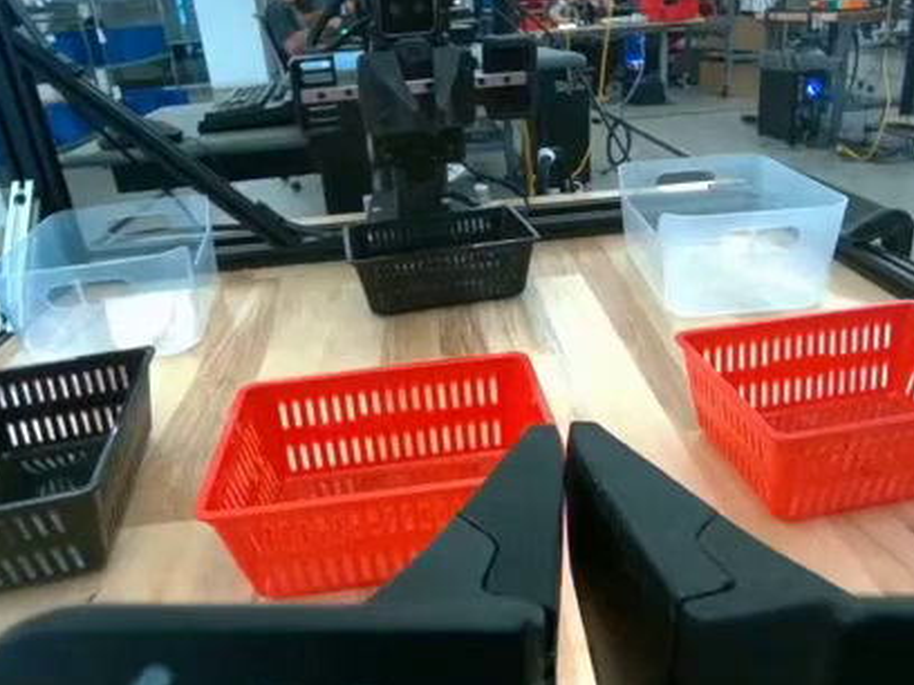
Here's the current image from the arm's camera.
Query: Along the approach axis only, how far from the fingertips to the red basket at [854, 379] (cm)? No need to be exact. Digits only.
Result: 29
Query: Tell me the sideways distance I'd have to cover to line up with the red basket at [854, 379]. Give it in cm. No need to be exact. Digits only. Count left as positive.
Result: -20
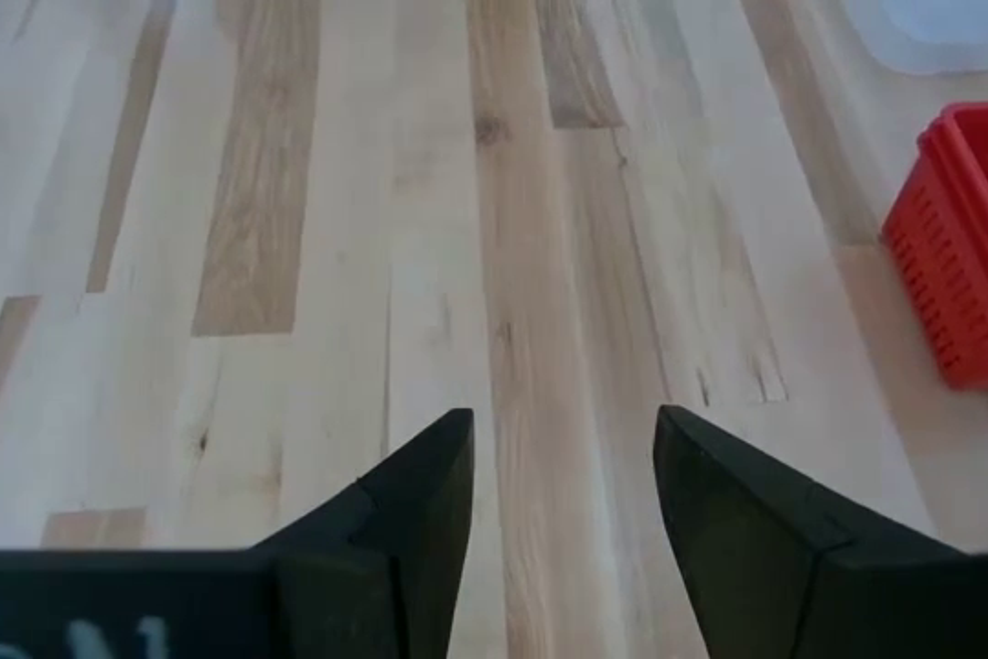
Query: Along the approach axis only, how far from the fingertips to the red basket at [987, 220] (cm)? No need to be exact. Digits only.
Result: 13
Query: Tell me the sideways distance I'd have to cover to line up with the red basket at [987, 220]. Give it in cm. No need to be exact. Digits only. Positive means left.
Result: -17
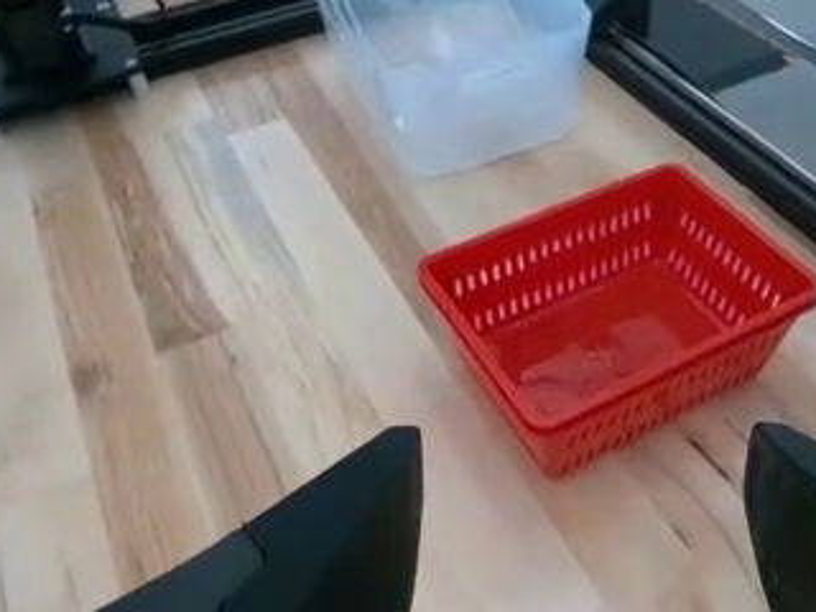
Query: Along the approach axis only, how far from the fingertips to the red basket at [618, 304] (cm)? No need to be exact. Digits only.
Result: 33
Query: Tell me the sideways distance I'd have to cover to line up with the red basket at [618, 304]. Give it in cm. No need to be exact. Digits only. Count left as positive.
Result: -5
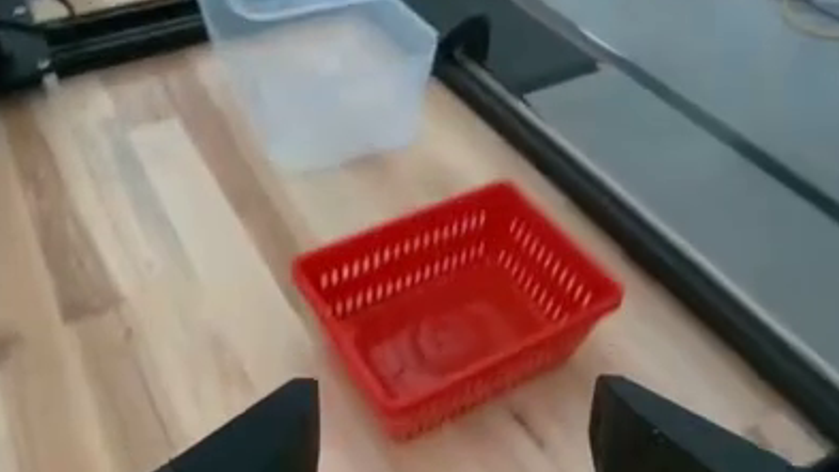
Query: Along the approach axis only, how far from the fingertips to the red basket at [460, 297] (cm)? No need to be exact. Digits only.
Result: 32
